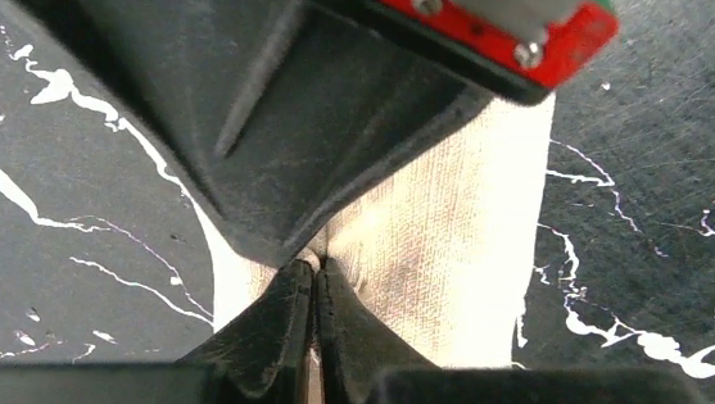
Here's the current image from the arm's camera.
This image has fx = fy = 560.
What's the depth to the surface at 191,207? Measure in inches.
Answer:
6.0
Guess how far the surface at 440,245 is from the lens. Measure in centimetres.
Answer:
13.9
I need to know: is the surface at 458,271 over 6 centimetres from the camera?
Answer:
yes
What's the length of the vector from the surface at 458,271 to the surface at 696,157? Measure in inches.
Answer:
2.5
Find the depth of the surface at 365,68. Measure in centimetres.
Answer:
7.7
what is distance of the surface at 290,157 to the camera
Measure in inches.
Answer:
3.7
